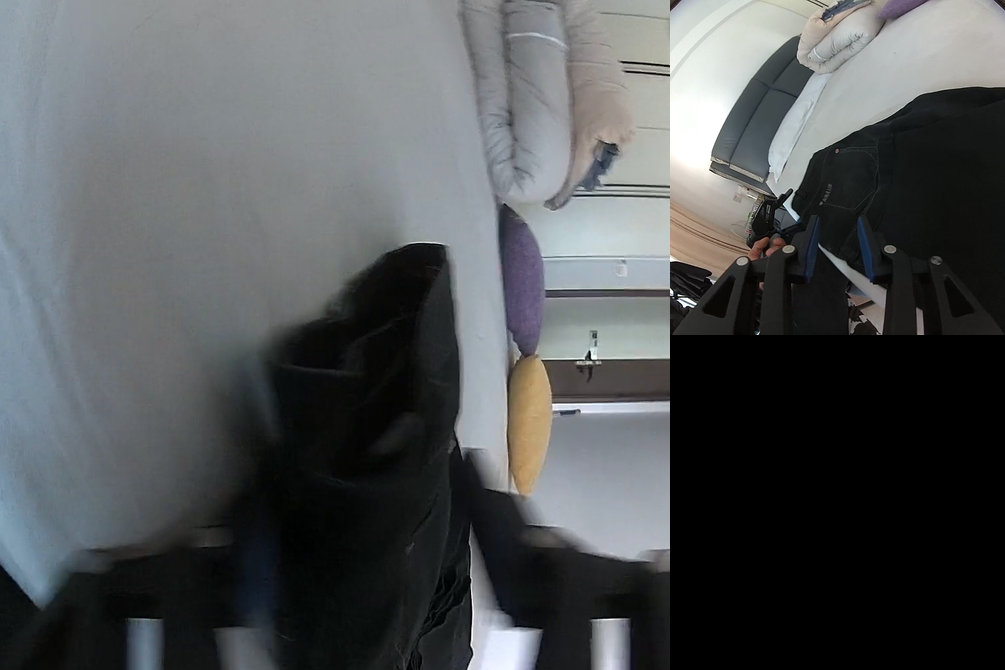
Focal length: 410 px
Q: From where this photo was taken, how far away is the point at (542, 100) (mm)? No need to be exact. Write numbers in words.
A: nine hundred sixteen millimetres
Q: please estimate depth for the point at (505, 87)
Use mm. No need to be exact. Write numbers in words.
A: nine hundred seventy-three millimetres
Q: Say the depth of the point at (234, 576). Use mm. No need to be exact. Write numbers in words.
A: seventy-one millimetres
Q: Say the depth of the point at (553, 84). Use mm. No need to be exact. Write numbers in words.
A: eight hundred ninety-nine millimetres
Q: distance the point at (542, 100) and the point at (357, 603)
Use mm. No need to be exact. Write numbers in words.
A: one thousand two hundred thirty-two millimetres
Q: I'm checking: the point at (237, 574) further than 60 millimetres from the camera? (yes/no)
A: yes
